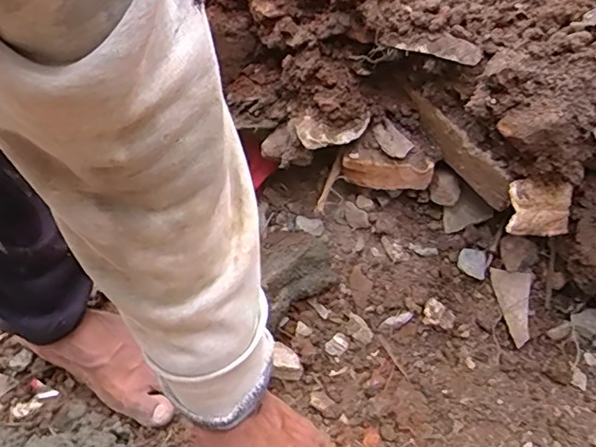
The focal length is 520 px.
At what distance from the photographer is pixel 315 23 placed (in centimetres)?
48.3

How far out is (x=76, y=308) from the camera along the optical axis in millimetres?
543

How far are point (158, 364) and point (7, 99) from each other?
18.3 cm

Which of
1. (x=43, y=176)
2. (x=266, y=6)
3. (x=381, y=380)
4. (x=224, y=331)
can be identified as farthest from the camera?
(x=381, y=380)

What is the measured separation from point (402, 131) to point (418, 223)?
4.51 inches

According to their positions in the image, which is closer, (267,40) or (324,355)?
(267,40)

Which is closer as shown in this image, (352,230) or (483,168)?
(483,168)

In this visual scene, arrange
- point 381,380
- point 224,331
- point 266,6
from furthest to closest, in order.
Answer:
point 381,380
point 266,6
point 224,331

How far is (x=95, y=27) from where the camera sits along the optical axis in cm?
20.0

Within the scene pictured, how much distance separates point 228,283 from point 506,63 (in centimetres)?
29.6

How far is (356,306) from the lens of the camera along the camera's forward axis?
58.7cm

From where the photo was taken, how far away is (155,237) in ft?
0.865

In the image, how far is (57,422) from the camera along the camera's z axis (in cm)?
55.1

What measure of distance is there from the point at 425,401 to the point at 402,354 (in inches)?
2.16

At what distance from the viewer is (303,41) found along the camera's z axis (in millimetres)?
487

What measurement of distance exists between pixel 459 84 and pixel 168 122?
1.045 ft

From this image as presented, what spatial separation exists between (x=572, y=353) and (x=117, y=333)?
1.633ft

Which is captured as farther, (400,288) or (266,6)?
(400,288)

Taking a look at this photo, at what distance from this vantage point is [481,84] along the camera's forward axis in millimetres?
442

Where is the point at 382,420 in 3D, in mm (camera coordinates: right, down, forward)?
(88, 206, 543)

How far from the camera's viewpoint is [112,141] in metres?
0.223

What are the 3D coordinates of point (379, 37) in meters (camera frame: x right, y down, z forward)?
(0.072, -0.166, 0.464)

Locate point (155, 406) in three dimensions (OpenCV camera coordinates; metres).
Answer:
(-0.151, 0.194, 0.550)
